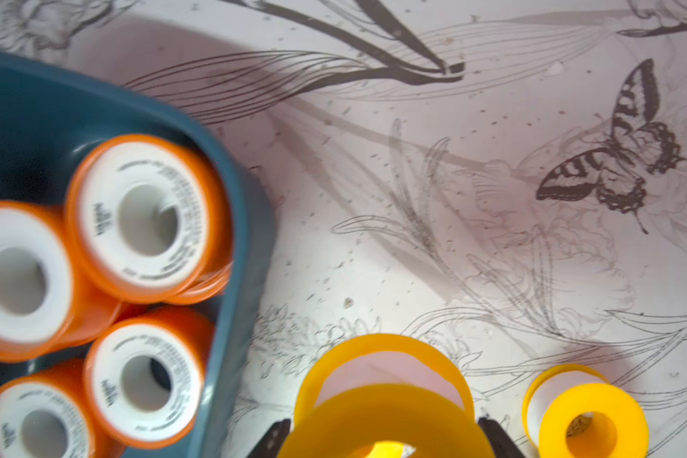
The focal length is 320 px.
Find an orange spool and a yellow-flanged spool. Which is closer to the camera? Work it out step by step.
Orange spool: pixel (19, 304), depth ≈ 15.8 cm
Yellow-flanged spool: pixel (383, 395), depth ≈ 7.0 cm
Depths: 7.0 < 15.8
Answer: yellow-flanged spool
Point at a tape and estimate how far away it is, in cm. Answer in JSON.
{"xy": [147, 205], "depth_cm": 16.0}
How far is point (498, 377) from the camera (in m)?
0.197
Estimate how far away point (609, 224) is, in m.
0.188
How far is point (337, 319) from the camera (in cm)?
20.0
